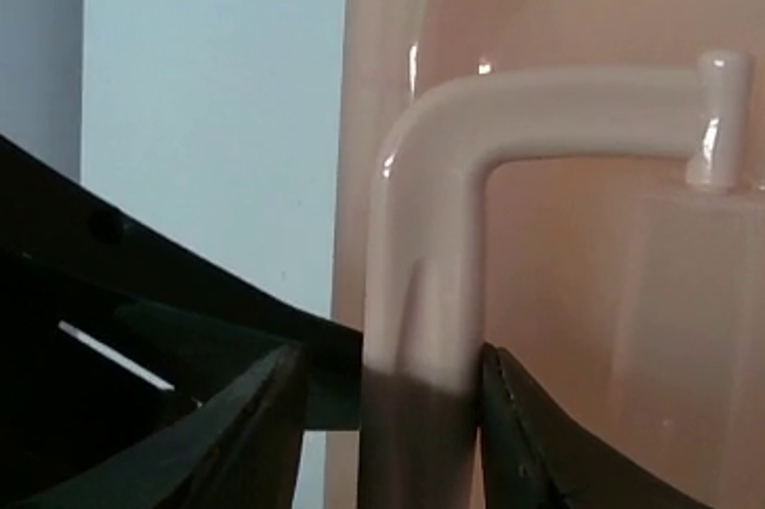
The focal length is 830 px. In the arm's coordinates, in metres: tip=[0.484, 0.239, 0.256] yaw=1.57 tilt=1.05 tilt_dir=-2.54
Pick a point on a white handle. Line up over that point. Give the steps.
White handle: at (574, 123)
Spot straight below the gripper: (392, 362)
Offset right in the image: about 0.031 m
Offset up in the image: about 0.042 m
Image right, in the arm's axes = (cos(yaw), sin(yaw)) = (cos(1.57), sin(1.57)) = (0.001, 1.000)
Image up, in the arm's axes = (-sin(yaw), cos(yaw)) = (-1.000, 0.001)
Move = offset right * image right + offset up * image up = 0.031 * (0.001, 1.000) + 0.042 * (-1.000, 0.001) = (-0.042, 0.031) m
Goal = tip + move = (0.484, 0.239) + (-0.042, 0.031) = (0.442, 0.270) m
Length of the move = sqrt((-0.042)^2 + 0.031^2) = 0.052 m
Lined up before moving (within 0.02 m)? 0.052 >= 0.02, so no
